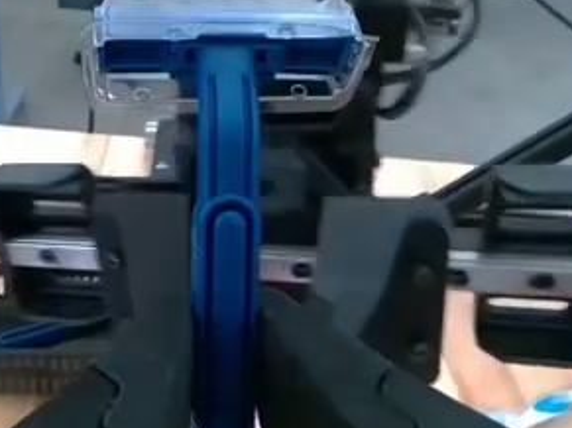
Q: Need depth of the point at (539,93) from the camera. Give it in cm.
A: ~308.9 centimetres
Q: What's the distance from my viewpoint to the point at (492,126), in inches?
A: ~107.2 inches
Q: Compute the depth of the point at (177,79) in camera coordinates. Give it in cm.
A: ~10.4 centimetres
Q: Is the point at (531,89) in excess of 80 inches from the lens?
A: yes
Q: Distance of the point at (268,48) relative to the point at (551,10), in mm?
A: ~4540 millimetres
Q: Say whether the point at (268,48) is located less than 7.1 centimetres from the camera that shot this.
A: no
